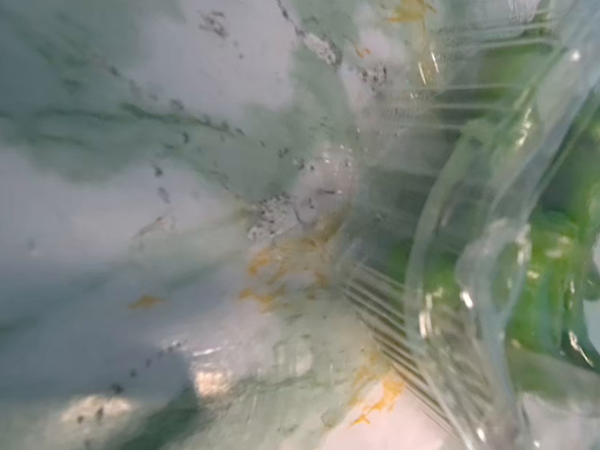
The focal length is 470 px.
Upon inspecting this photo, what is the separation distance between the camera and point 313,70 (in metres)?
0.106

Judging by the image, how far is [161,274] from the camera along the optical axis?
3.77 inches

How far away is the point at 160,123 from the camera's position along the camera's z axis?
3.55 inches

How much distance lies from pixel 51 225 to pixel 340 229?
59 millimetres

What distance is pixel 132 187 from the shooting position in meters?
0.090

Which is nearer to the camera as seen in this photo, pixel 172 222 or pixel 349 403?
pixel 172 222

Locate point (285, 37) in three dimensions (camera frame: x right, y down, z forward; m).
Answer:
(-0.002, -0.035, 0.101)

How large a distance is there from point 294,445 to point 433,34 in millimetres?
109

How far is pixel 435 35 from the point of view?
0.127 m

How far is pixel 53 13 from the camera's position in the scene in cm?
7.9

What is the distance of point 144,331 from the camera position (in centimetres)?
9.6

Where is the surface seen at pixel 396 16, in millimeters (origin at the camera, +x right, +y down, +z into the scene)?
(25, -48, 117)

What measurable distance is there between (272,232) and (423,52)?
6.1 centimetres

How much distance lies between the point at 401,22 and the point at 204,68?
0.174ft

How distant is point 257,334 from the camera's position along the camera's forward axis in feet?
0.365

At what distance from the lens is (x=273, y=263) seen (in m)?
0.110

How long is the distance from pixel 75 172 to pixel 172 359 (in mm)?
37

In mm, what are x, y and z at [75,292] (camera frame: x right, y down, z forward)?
(-35, 11, 88)

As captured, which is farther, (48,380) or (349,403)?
(349,403)

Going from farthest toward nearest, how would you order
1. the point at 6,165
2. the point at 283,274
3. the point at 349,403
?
1. the point at 349,403
2. the point at 283,274
3. the point at 6,165

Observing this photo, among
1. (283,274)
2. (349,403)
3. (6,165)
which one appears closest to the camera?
(6,165)
